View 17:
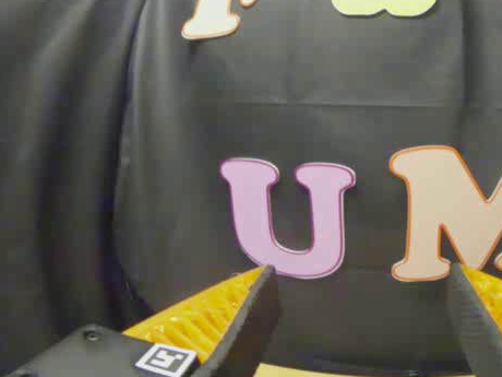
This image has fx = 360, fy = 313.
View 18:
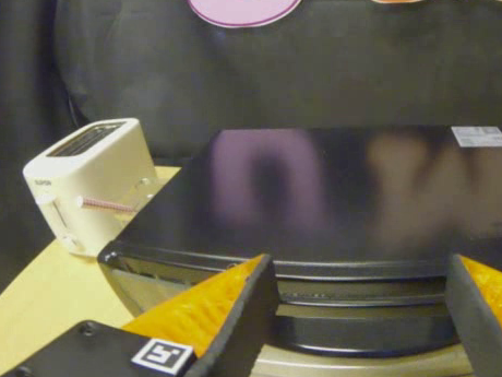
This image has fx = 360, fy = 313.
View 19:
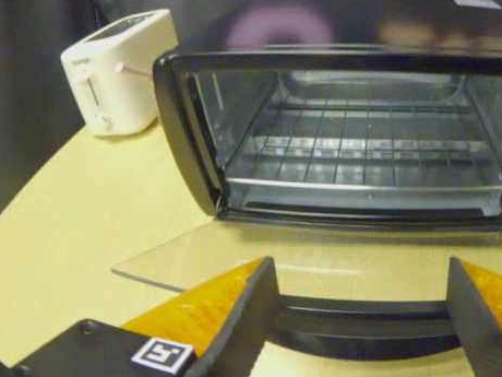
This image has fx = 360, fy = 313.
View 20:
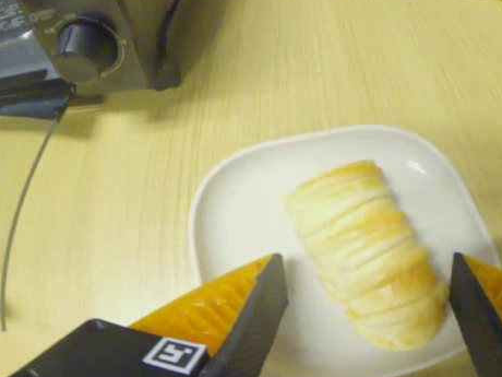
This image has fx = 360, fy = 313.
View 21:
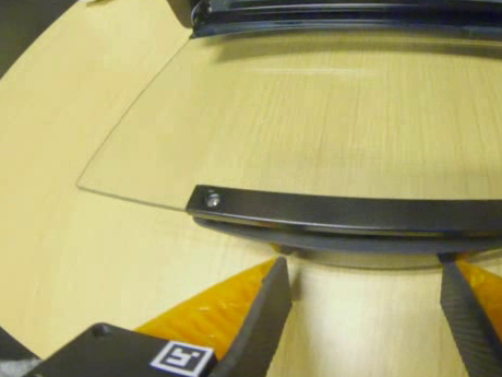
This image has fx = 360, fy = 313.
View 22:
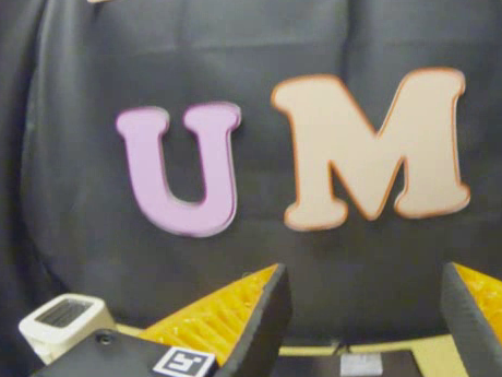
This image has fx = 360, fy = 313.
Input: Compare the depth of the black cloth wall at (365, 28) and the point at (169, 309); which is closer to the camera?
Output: The black cloth wall at (365, 28)
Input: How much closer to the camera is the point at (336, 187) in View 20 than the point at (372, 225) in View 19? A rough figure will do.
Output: 12 centimeters
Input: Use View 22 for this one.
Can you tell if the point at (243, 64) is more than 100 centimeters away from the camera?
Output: No
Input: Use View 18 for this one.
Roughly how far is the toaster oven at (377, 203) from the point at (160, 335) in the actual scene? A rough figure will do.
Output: 15 centimeters
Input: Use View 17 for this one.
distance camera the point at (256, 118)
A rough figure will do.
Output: 76 centimeters
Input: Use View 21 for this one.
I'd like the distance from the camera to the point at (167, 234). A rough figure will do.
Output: 22 centimeters
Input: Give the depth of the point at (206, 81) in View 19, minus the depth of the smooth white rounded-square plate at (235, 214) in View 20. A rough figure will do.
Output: 6 centimeters
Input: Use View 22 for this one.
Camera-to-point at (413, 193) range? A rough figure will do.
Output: 63 centimeters
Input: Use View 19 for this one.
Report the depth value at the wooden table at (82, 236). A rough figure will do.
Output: 42 centimeters
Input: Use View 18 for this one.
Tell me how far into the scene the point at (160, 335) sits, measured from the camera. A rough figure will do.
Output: 10 centimeters
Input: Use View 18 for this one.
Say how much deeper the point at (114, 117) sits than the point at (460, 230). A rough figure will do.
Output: 66 centimeters
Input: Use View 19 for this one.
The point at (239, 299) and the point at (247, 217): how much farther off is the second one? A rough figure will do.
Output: 20 centimeters
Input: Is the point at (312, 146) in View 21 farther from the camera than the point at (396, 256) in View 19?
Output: No
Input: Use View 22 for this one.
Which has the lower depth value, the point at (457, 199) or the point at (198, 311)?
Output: The point at (198, 311)
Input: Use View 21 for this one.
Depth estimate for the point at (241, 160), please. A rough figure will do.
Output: 22 centimeters
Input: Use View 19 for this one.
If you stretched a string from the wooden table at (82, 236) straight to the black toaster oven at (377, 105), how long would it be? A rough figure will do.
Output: 42 centimeters
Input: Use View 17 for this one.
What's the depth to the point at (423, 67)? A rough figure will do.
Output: 60 centimeters
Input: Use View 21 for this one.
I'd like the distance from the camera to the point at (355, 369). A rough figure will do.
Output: 14 centimeters
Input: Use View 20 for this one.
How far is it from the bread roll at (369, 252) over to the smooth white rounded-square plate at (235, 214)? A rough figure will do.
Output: 7 centimeters
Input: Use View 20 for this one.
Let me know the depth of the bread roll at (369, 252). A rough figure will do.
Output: 15 centimeters
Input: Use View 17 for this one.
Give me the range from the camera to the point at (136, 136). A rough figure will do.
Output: 91 centimeters
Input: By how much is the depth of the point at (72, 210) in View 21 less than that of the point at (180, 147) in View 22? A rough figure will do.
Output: 48 centimeters
